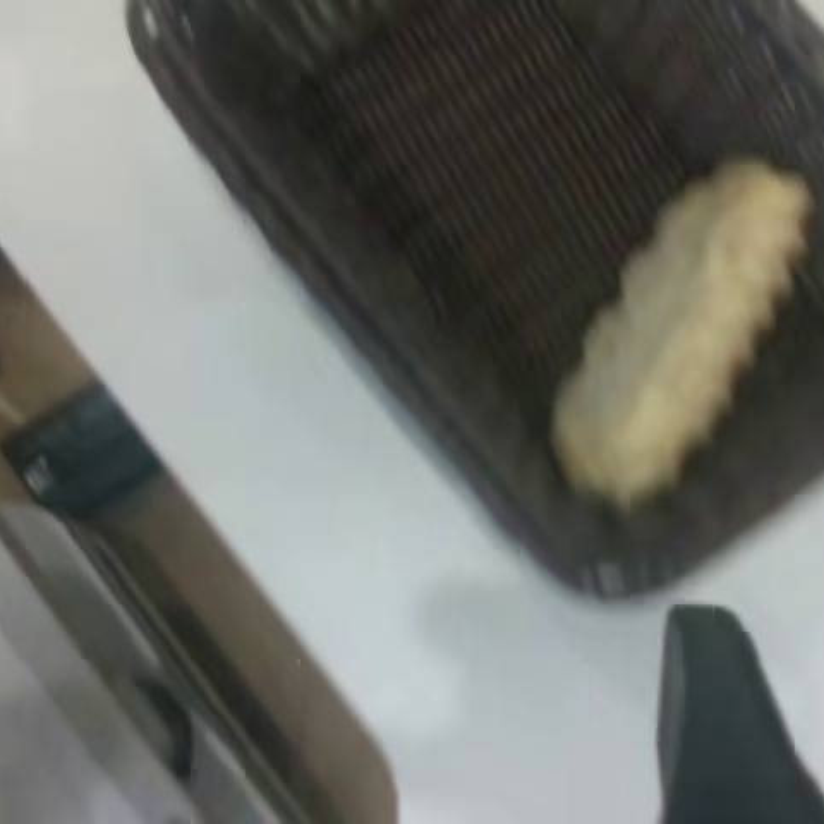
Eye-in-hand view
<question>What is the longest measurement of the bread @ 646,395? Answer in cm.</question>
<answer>roughly 14.2 cm</answer>
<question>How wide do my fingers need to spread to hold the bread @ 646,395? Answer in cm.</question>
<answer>roughly 5.4 cm</answer>
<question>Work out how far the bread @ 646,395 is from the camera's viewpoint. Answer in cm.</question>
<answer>roughly 37.3 cm</answer>
